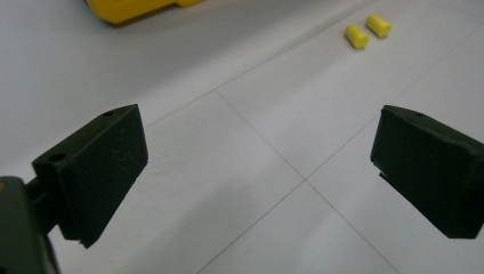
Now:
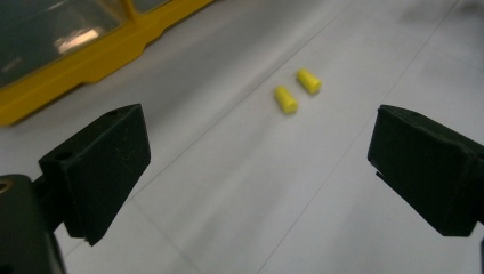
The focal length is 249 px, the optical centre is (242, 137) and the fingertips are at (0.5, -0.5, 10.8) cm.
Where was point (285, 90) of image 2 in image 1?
[357, 28]
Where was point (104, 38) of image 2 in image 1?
out of view
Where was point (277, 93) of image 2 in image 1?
[348, 31]
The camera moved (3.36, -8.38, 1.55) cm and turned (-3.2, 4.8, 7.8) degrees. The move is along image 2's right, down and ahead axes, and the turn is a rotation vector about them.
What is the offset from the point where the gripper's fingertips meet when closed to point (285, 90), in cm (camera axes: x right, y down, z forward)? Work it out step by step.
Match in image 1: (357, 28)
Lens distortion: small
Without the rotation = (357, 28) rotated by (3.2, -4.8, -7.8) degrees = (319, 2)
Parallax in y = 2 - 90 = -88 px
Pixels from centre = 2 - 137 = -135 px
Depth = (focal length * move down - pixels from centre * move ahead) / parallax = (249 * (-8.38) - (-135) * 1.55) / (-88) = (-2086.62 - (-209.25)) / (-88) = -1877.37 / (-88) = 21.3 cm
Right of the camera = (x - centre x) * depth / focal length = (285 - 242) * 21.3 / 249 = 3.7 cm
Down from the camera = (y - centre y) * depth / focal length = (90 - 137) * 21.3 / 249 = -4.0 cm
Offset = (right, down, depth) - fingertips = (3.7, -4.0, 21.3) - (0.5, -0.5, 10.8) = (3.2, -3.5, 10.5) cm
Between the fingers? no
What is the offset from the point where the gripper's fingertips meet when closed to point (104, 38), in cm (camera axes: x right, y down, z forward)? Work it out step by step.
Match in image 1: out of view, so can't triangulate
Depth ≈ 20.7 cm
Right of the camera = (x - centre x) * depth / focal length = (104 - 242) * 20.7 / 249 = -11.5 cm
Down from the camera = (y - centre y) * depth / focal length = (38 - 137) * 20.7 / 249 = -8.2 cm
Offset = (right, down, depth) - fingertips = (-11.5, -8.2, 20.7) - (0.5, -0.5, 10.8) = (-12.0, -7.7, 9.9) cm
Between the fingers? no
